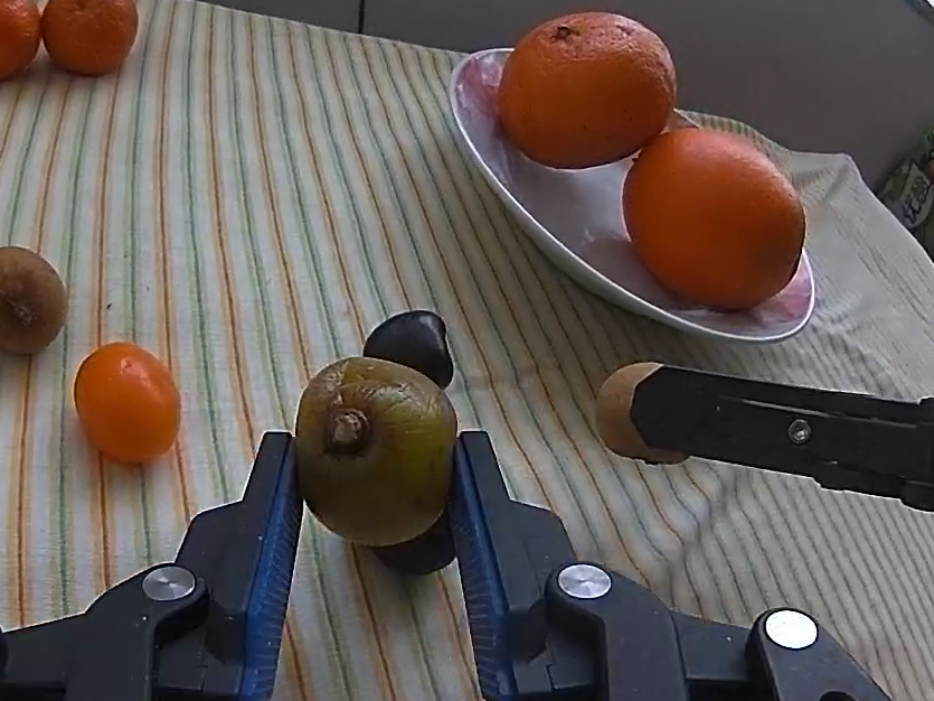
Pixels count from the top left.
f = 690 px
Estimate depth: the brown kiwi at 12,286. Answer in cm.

The camera is 14.6 centimeters from the brown kiwi at 12,286.

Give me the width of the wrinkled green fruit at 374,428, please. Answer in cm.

Close to 2.5 centimeters.

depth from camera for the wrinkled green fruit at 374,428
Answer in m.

I'd estimate 0.106 meters.

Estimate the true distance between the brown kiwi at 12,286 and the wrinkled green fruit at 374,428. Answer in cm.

Best guess: 9.6 centimeters.

